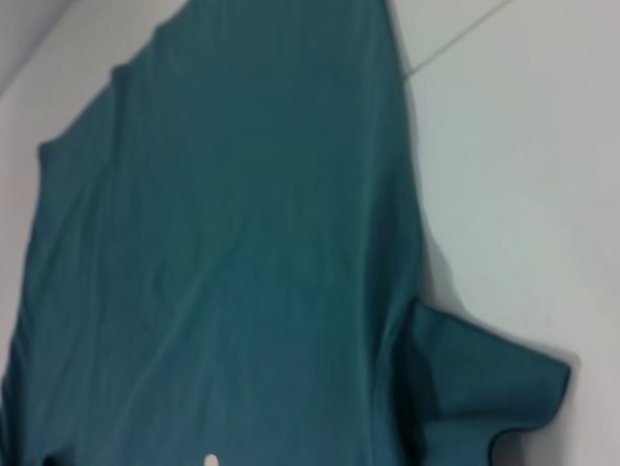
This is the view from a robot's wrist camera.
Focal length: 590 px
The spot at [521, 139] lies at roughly 29 centimeters from the camera.
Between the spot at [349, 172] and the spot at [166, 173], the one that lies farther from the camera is the spot at [166, 173].
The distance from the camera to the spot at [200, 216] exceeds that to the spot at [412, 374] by 19 centimeters.
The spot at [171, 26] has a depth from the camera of 65 centimeters.
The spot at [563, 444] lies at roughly 23 centimeters from the camera.
